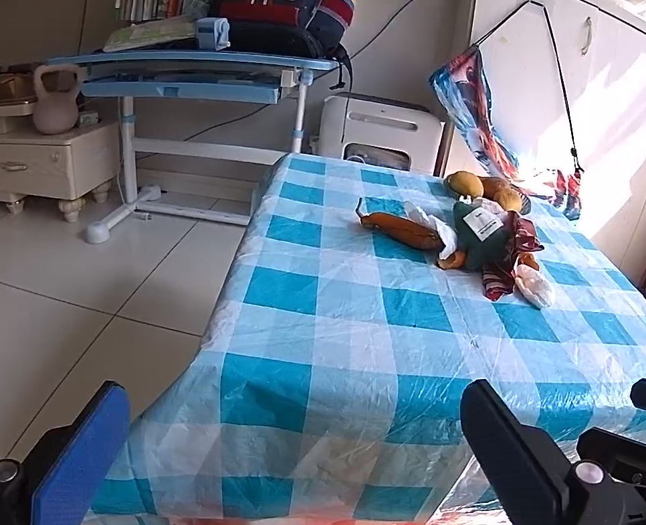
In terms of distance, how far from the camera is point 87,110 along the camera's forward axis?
4.124ft

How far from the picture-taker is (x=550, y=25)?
36.05 inches

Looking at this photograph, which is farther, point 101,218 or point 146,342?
point 101,218

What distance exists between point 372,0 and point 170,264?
3.471 ft

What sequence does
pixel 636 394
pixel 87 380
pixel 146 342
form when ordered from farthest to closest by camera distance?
pixel 146 342
pixel 87 380
pixel 636 394

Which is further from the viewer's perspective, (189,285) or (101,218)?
(101,218)

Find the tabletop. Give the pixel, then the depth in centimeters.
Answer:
[363, 343], 28.3 centimeters

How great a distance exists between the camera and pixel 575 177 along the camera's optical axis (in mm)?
1085

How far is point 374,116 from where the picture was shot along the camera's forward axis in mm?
1114

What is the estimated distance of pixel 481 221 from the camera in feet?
1.31

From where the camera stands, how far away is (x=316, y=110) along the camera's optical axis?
1221 mm

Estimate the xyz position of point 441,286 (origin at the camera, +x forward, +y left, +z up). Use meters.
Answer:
(0.373, -0.111, -0.022)

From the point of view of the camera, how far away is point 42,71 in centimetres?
99.9

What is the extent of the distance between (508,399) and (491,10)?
1.11 metres

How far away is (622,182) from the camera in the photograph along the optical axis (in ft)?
3.65

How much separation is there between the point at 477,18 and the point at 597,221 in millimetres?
779

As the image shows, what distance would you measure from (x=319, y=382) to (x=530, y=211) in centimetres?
52.8

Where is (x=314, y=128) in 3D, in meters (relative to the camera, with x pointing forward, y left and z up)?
(1.243, 0.022, 0.419)
